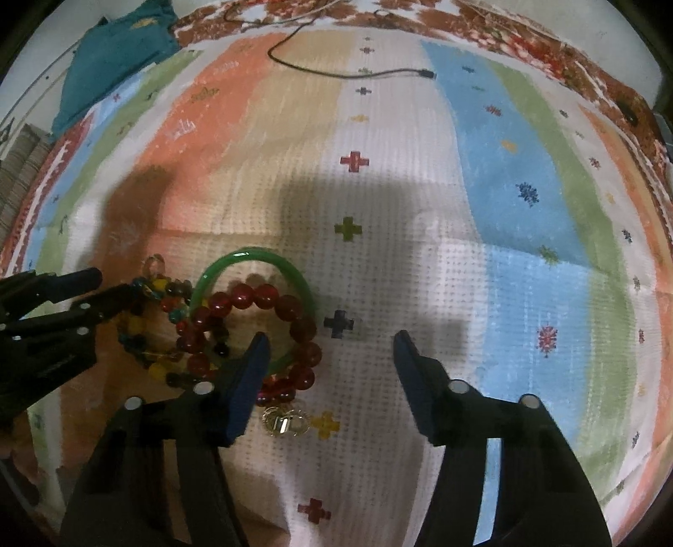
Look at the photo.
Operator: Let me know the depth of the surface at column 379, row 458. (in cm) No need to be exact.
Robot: 11
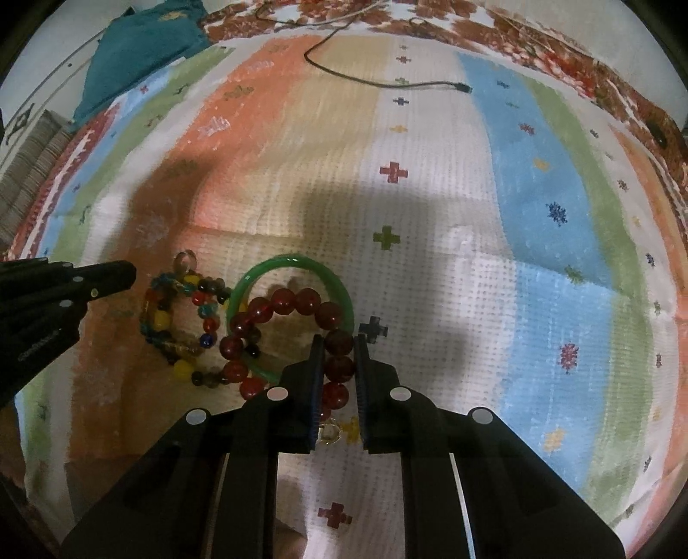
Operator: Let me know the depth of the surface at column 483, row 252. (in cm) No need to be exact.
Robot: 15
